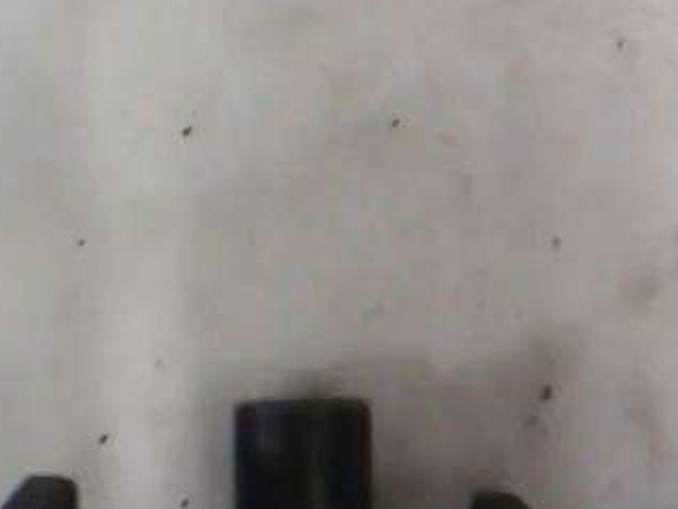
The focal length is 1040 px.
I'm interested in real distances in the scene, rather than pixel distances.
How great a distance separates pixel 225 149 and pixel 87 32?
0.079ft

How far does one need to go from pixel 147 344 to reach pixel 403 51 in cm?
4.7

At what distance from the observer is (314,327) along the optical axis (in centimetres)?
12.4

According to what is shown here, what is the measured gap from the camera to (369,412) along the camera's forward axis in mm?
121

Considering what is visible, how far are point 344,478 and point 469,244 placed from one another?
30 millimetres

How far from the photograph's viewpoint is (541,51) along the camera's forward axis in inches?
4.94

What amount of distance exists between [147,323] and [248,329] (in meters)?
0.01

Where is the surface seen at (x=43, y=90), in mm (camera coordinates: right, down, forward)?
(-38, -21, 131)

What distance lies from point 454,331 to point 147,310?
3.8cm

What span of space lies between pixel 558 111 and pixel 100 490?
2.82 inches

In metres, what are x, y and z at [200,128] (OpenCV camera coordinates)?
(-0.017, -0.016, 0.129)

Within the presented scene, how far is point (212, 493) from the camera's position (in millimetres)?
127

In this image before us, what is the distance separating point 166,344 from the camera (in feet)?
0.42

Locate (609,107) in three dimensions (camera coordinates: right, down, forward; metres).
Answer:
(0.031, -0.017, 0.125)

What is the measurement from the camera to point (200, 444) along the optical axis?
12.7 cm

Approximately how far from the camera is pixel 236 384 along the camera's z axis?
0.13m

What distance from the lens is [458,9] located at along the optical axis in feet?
0.41

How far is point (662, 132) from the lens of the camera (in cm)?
12.5
